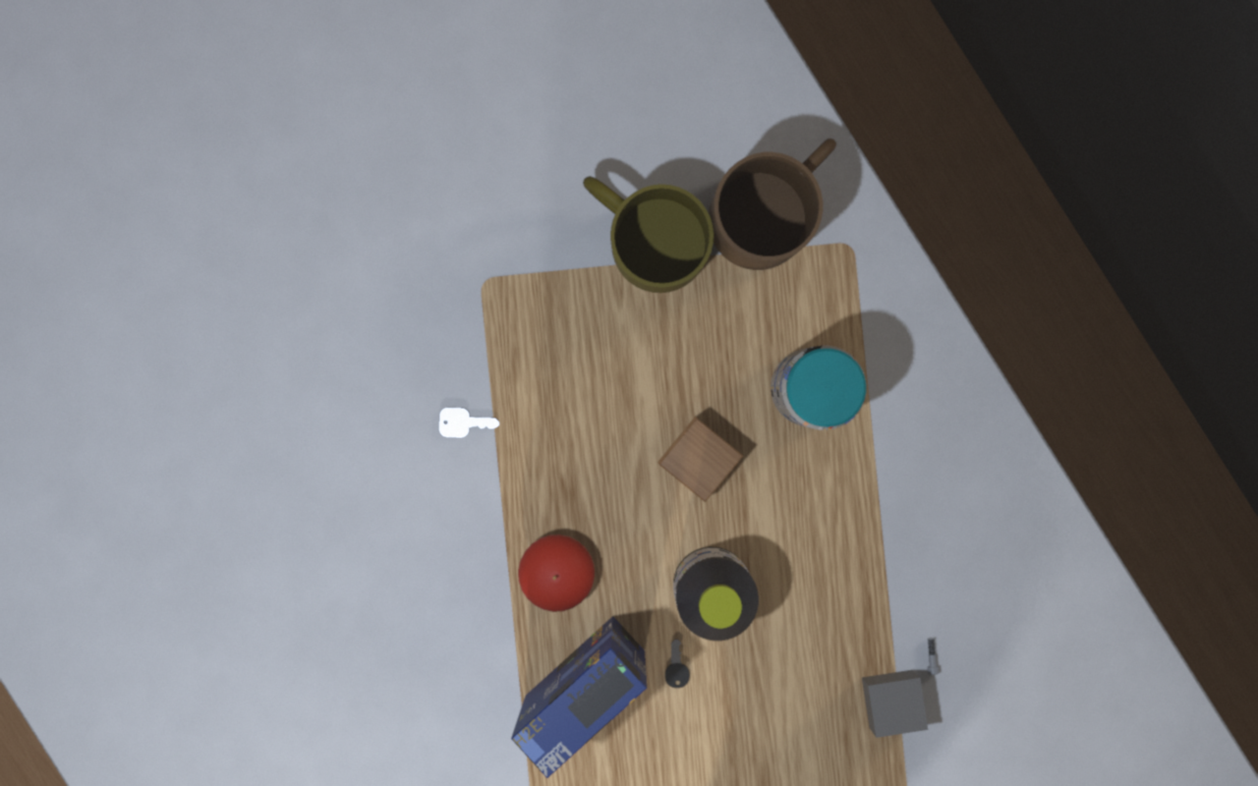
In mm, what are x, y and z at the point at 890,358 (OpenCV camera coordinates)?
(208, -28, 1458)

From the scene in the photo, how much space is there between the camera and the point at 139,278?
1.458 m

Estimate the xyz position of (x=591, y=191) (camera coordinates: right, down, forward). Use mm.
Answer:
(-29, -156, 1418)

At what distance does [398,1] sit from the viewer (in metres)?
1.457

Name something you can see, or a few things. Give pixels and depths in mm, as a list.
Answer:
- cube (894,703): 1418 mm
- key (462,422): 1455 mm

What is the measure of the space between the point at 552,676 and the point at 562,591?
0.224 ft

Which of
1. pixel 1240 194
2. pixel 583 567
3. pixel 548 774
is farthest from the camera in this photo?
pixel 1240 194

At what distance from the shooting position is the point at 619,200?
4.537ft

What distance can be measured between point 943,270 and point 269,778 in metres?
1.001

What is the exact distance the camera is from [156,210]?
145.8 cm

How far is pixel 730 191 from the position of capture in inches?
57.21

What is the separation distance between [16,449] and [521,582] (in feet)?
1.374

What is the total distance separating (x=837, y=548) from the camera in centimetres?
145.9

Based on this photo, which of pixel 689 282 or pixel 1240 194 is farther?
pixel 1240 194

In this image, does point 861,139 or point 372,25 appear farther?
point 861,139

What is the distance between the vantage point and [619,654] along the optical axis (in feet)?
4.239

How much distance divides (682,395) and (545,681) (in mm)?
249

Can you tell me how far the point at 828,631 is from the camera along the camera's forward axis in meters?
1.459
